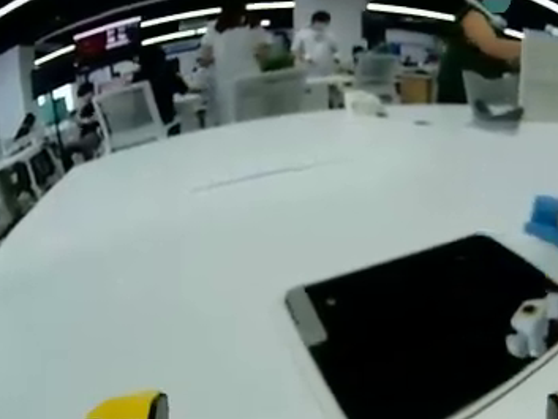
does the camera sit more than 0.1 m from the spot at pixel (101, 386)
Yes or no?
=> yes
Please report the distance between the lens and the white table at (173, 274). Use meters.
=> 0.334
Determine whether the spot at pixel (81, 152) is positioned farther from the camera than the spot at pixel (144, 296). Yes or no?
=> yes
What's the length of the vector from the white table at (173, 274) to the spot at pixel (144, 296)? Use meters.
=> 0.041
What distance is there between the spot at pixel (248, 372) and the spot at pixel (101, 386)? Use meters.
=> 0.121
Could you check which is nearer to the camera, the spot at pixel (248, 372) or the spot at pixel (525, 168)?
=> spot at pixel (248, 372)
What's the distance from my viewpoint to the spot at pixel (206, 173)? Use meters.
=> 0.642
